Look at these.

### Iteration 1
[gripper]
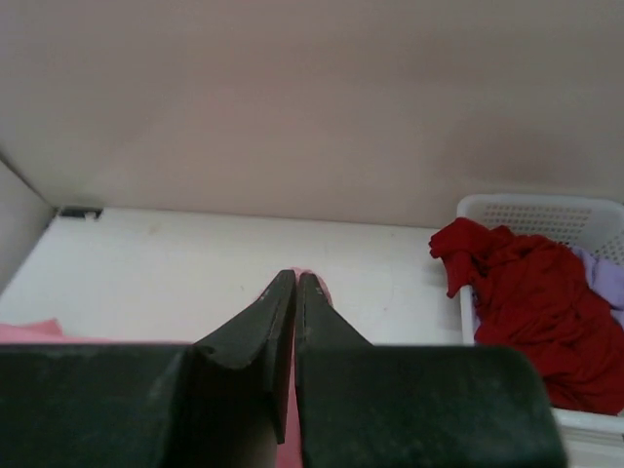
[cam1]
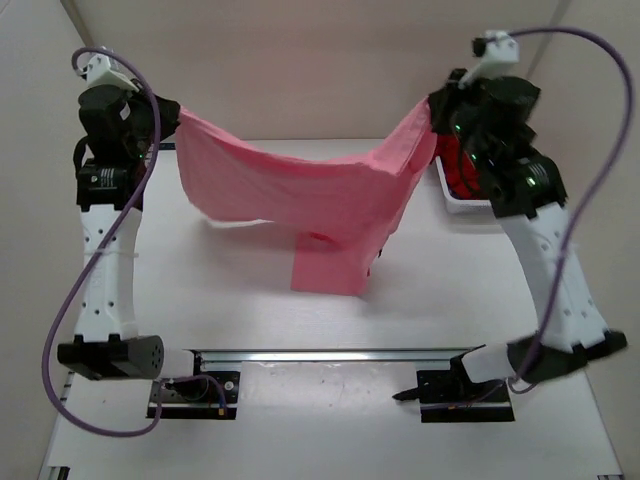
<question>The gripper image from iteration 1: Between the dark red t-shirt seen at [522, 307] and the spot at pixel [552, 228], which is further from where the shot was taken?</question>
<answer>the spot at pixel [552, 228]</answer>

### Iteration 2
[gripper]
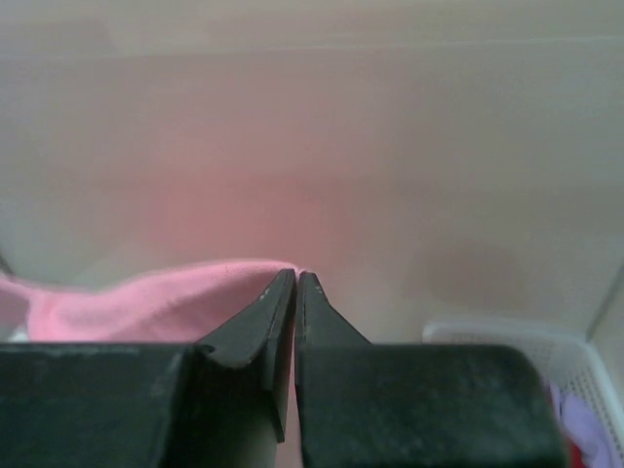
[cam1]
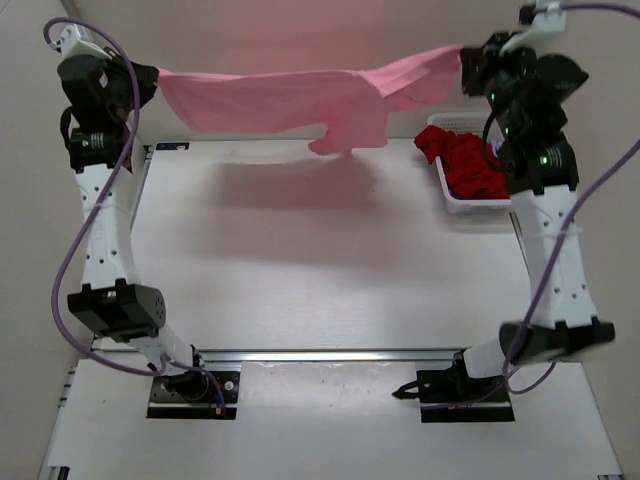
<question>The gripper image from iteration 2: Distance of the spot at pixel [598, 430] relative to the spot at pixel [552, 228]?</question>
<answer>11 inches</answer>

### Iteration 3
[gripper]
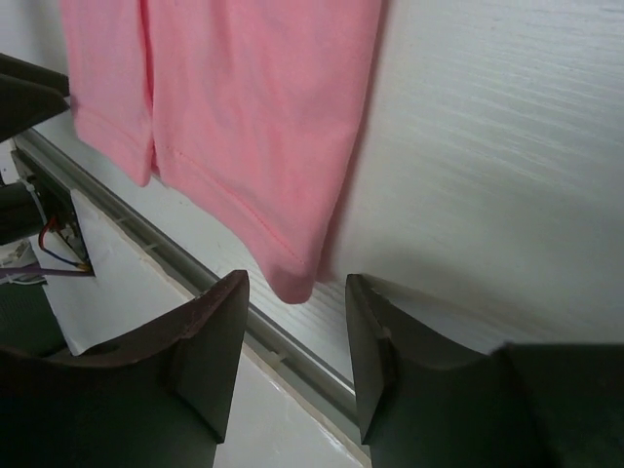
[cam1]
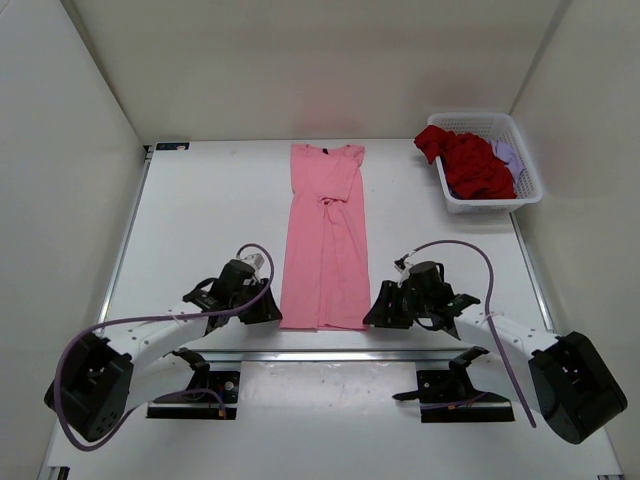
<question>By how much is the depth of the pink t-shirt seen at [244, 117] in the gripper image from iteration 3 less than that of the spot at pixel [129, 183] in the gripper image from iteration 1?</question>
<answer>24 inches</answer>
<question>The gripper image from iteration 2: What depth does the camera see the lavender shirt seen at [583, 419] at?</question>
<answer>20 inches</answer>
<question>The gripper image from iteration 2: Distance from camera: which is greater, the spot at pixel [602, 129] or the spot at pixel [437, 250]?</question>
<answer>the spot at pixel [437, 250]</answer>
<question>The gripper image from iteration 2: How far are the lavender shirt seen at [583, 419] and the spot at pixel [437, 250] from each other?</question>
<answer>12 inches</answer>
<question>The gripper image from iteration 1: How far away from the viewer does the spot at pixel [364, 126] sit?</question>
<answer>22 inches</answer>
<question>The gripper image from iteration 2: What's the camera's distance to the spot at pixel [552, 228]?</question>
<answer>18 inches</answer>
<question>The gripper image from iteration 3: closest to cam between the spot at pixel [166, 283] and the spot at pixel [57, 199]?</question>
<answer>the spot at pixel [166, 283]</answer>
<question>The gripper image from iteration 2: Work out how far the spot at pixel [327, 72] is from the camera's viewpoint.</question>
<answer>16 inches</answer>
